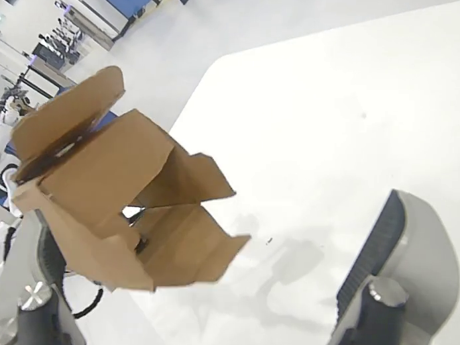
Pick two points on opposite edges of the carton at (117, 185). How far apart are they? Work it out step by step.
True span ≈ 13.4 cm
Endpoints: (47, 103), (198, 281)
Span in the image = √((198 - 47)² + (281 - 103)²) = 233 px
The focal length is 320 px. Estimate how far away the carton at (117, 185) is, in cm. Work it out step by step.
Depth = focal length × true span / span in the image = 320 × 13.4 / 233 = 18.4 cm
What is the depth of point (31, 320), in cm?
7.5
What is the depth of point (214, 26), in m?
2.920
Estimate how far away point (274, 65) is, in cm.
63.6
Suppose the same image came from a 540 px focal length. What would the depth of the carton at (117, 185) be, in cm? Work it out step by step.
Depth = focal length × true span / span in the image = 540 × 13.4 / 233 = 31.1 cm
